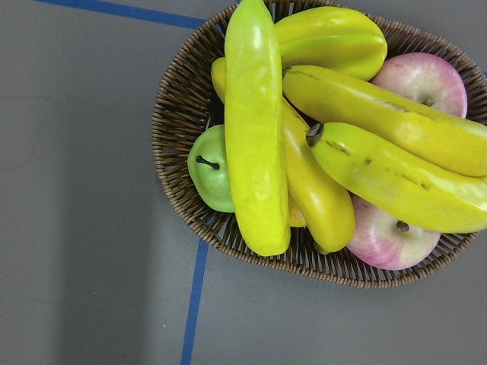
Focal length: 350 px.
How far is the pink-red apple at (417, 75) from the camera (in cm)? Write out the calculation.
True size ≈ 6.5 cm
Edges: (383, 63), (465, 92)
Size in pixels = √((465 - 383)² + (92 - 63)²) = 87 px
Depth = focal length × true size / size in pixels = 350 × 6.5 / 87 = 26.1 cm
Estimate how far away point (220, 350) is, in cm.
36.1
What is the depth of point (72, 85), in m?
0.324
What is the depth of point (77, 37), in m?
0.320
